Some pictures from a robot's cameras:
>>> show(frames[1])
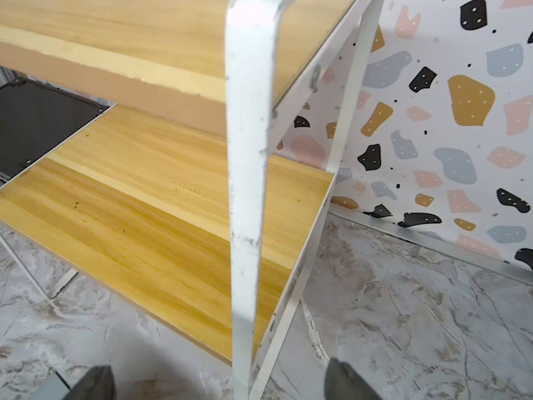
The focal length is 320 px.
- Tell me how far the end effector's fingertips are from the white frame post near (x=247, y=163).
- 0.061 m
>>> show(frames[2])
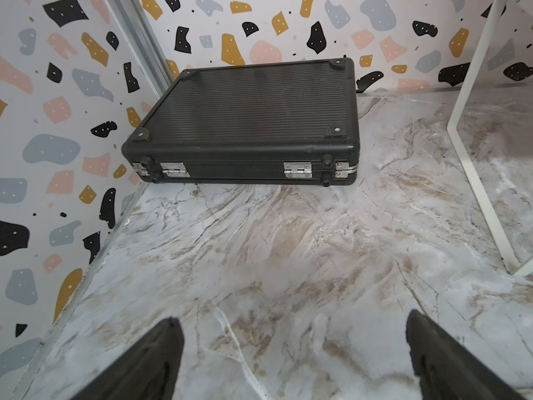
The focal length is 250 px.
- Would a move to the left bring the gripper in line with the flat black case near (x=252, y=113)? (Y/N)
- Y
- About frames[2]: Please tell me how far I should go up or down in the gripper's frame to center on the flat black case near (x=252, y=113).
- up by 0.025 m
